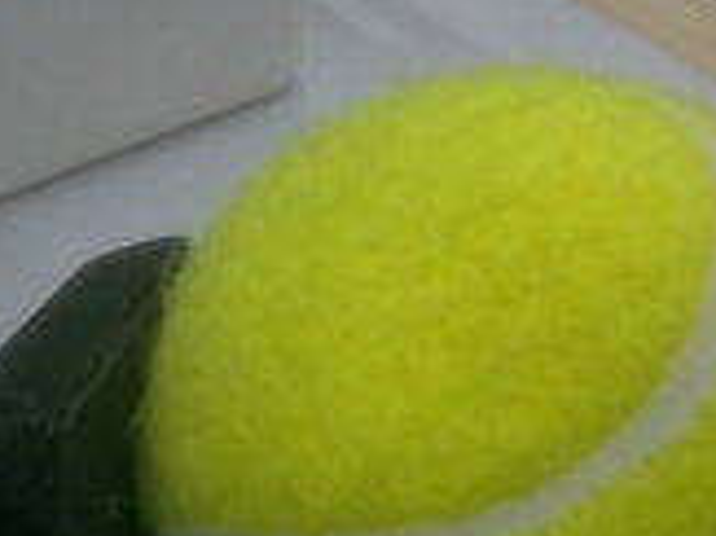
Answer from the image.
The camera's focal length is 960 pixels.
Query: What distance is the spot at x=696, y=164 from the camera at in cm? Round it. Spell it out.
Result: six centimetres
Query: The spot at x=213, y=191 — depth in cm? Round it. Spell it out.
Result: thirty-one centimetres
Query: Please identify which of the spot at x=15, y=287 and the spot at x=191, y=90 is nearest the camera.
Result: the spot at x=15, y=287
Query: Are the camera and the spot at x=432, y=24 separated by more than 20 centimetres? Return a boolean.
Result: true
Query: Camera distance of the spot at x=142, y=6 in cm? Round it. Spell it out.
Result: twenty-nine centimetres
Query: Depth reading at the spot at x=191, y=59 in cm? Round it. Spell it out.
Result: thirty-one centimetres
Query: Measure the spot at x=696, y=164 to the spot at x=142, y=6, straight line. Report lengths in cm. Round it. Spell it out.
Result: twenty-five centimetres
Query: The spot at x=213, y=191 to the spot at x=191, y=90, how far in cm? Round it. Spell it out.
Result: four centimetres
